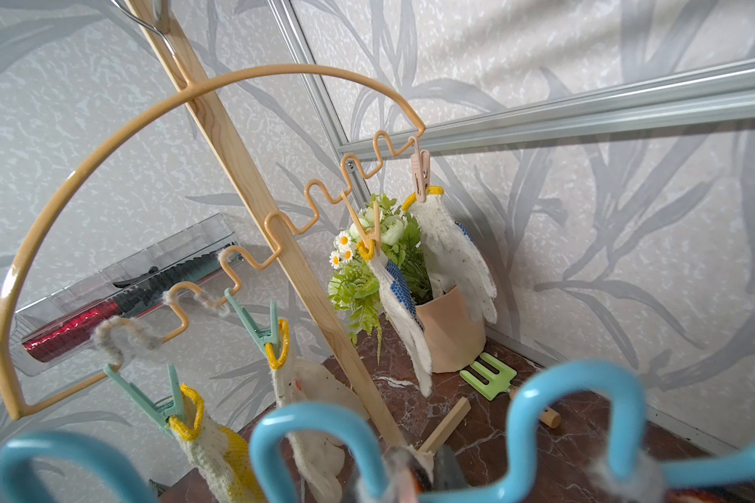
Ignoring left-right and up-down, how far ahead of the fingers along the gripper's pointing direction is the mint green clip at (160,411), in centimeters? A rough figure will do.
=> Roughly 12 cm ahead of the tips.
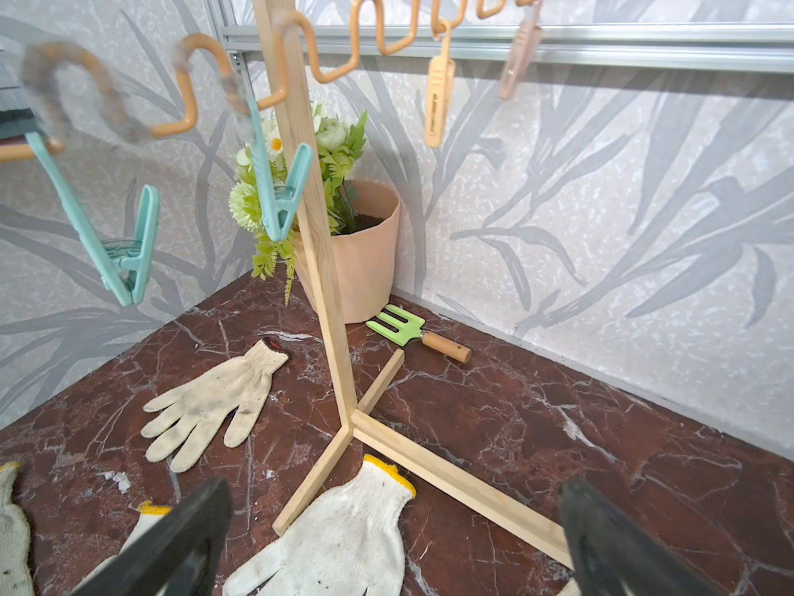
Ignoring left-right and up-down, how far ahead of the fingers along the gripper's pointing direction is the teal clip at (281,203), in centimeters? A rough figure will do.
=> Roughly 12 cm ahead of the tips.
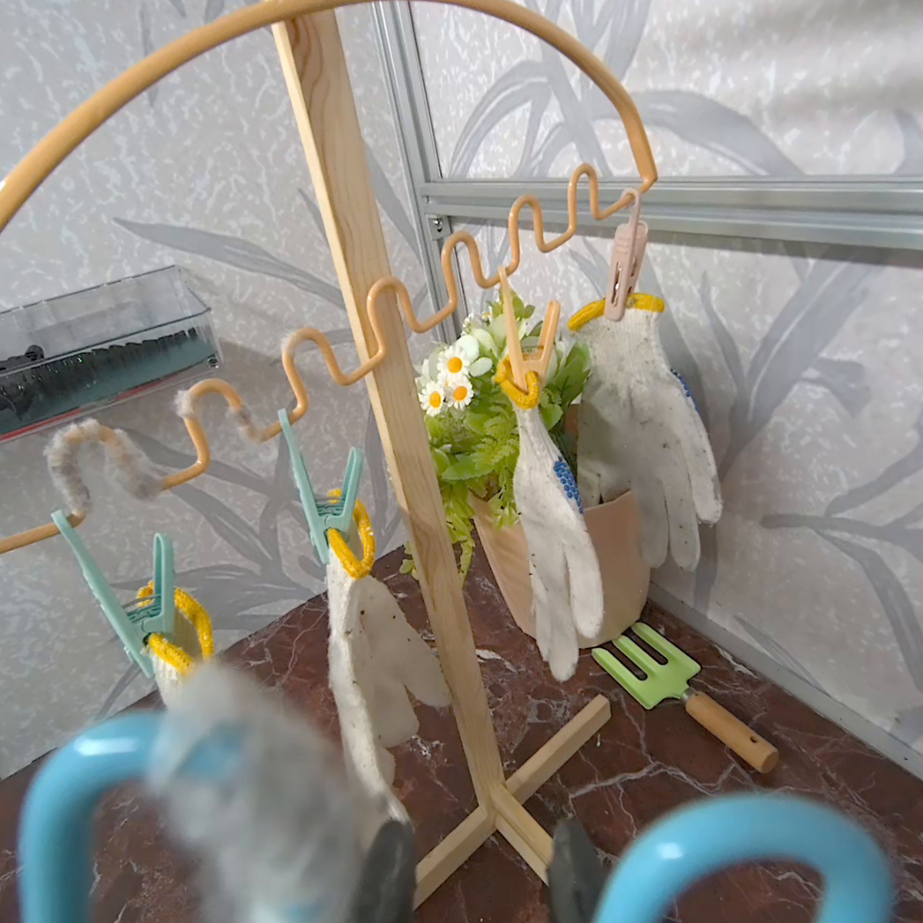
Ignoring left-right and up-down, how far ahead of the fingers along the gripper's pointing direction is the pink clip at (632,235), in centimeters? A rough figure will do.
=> Roughly 35 cm ahead of the tips.
